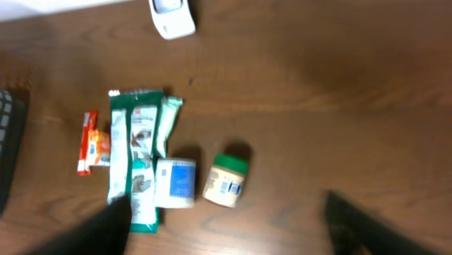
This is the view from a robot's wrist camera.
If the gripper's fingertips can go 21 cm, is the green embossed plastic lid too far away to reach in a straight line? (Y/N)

Y.

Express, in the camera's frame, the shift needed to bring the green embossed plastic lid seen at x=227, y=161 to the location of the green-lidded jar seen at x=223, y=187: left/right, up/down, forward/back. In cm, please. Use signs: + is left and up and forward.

(+0.6, -4.2, -1.1)

